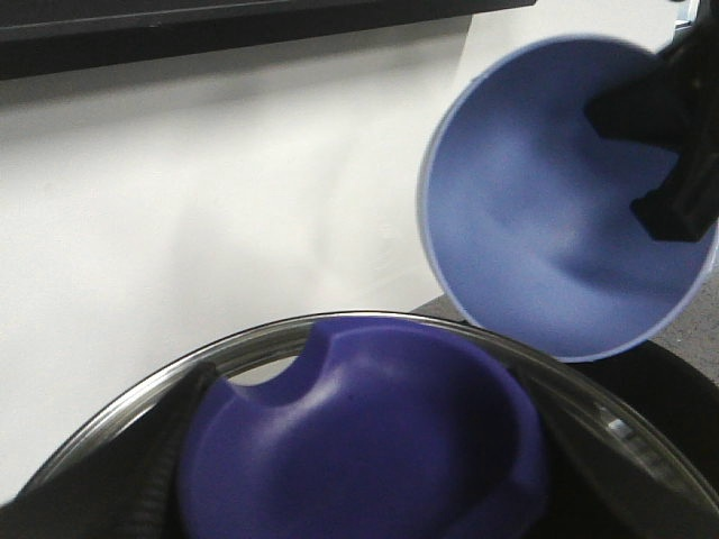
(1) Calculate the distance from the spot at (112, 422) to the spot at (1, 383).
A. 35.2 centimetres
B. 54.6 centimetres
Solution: A.
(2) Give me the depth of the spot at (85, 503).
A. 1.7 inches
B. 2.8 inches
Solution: B.
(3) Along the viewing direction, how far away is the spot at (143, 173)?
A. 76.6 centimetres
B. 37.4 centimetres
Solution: B.
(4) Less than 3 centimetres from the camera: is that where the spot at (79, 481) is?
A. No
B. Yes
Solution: A.
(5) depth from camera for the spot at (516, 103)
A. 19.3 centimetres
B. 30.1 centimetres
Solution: B.
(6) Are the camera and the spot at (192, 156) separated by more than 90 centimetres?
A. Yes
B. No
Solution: B.
